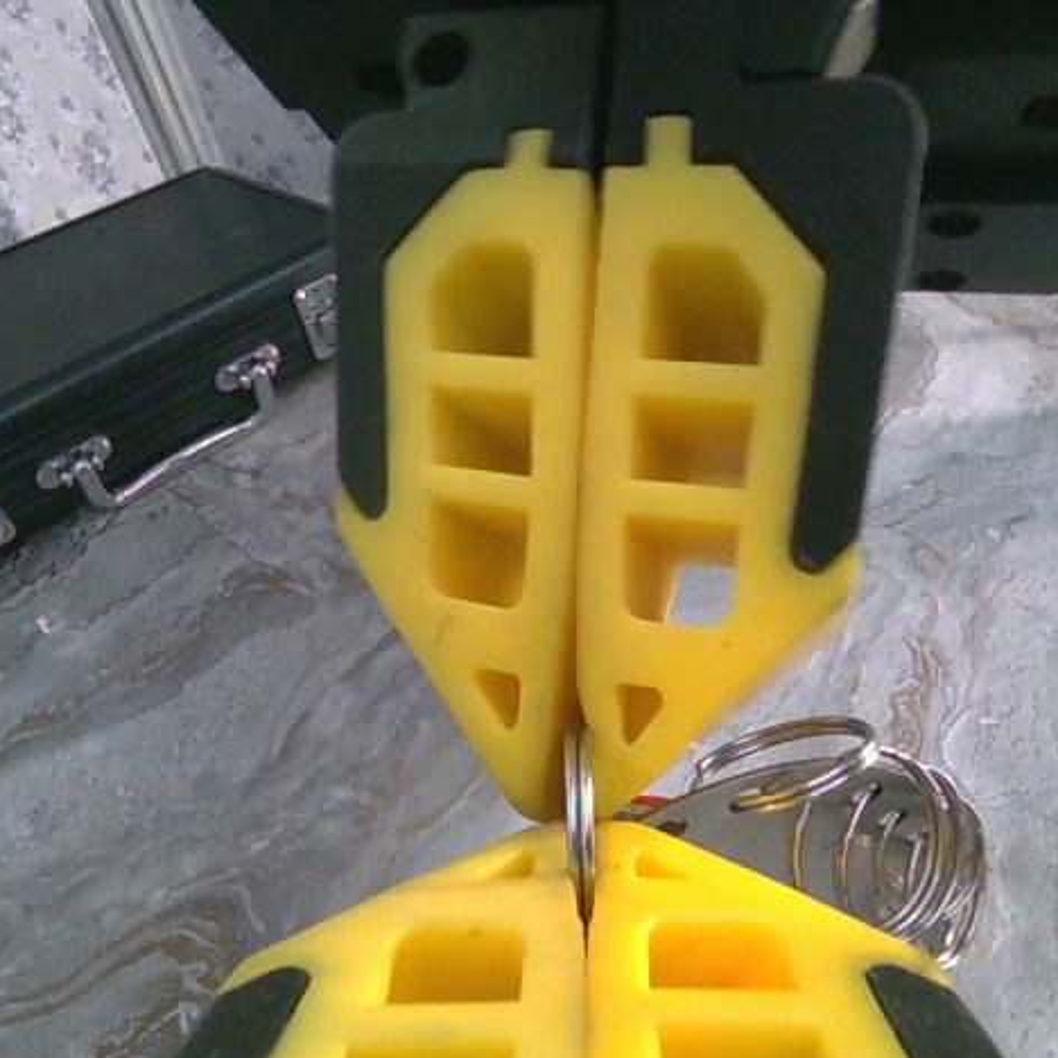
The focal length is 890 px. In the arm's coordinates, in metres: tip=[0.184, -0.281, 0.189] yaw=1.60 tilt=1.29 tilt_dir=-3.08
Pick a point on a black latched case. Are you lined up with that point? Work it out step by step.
Black latched case: at (32, 385)
Going straight down, the gripper lands at: (581, 877)
Error right in the picture ≈ -0.260 m
Error up in the picture ≈ 0.297 m
Picture right, in the arm's axes = (cos(yaw), sin(yaw)) = (cos(1.60), sin(1.60)) = (-0.029, 1.000)
Picture up, in the arm's axes = (-sin(yaw), cos(yaw)) = (-1.000, -0.029)
Move = error right * picture right + error up * picture up = -0.260 * (-0.029, 1.000) + 0.297 * (-1.000, -0.029) = (-0.289, -0.269) m
Target = tip + move = (0.184, -0.281) + (-0.289, -0.269) = (-0.105, -0.550) m
Distance to move = sqrt((-0.289)^2 + (-0.269)^2) = 0.395 m
Lined up (within 0.02 m)? 0.395 >= 0.02, so no
